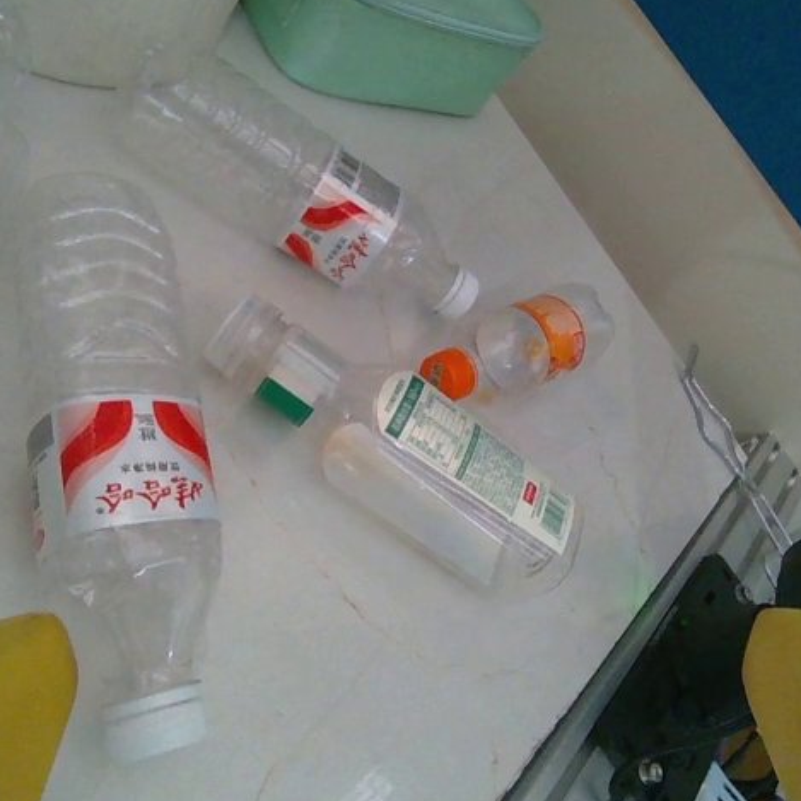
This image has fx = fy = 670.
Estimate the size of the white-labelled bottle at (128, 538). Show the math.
Real size ~ 22.1 cm
Endpoints: (73, 177), (161, 752)
Size in the image = sqrt((161 - 73)**2 + (752 - 177)**2) = 582 px
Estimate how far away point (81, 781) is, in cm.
23.4
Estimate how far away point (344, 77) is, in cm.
48.2
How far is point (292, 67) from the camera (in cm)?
47.2
